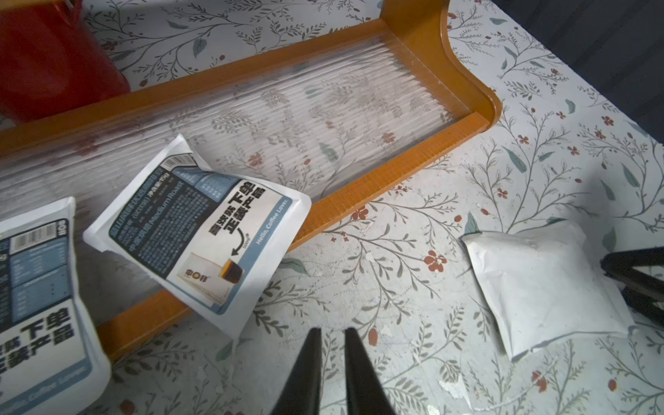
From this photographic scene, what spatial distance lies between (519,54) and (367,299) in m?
0.411

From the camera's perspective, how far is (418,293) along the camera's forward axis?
187mm

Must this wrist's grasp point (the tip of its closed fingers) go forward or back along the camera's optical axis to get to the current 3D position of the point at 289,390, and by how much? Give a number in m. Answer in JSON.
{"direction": "back", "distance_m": 0.032}

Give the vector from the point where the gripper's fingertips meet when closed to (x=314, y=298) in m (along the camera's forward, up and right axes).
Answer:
(0.081, -0.015, -0.013)

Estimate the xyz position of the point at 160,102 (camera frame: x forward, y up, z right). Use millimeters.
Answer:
(207, 87, -152)

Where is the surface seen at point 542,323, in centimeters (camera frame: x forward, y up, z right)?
(18.8, -8.8, 17.0)

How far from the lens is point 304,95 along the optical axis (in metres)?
0.254

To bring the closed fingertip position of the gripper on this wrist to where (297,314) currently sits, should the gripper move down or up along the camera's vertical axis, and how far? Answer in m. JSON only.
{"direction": "down", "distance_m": 0.023}

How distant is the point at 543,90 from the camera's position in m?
0.315

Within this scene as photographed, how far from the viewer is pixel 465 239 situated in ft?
0.680

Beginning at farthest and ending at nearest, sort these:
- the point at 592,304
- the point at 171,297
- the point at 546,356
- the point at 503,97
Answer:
the point at 503,97
the point at 592,304
the point at 546,356
the point at 171,297

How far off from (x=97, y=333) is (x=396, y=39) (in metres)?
0.371

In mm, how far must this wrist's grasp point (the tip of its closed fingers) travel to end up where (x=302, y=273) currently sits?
90

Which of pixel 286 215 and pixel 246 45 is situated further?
pixel 246 45

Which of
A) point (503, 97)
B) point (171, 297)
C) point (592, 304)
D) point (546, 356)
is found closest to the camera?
point (171, 297)

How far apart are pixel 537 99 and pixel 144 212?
1.454ft

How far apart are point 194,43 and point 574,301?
1.477 ft

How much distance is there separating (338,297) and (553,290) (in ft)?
0.615

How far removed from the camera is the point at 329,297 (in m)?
0.178

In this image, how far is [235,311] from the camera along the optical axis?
0.452ft

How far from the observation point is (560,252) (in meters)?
0.216

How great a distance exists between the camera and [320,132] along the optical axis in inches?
9.34

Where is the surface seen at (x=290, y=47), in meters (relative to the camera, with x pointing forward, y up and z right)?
(0.256, 0.165, -0.045)

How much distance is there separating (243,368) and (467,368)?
0.519 feet

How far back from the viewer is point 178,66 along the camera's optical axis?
250mm

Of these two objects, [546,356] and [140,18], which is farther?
[140,18]
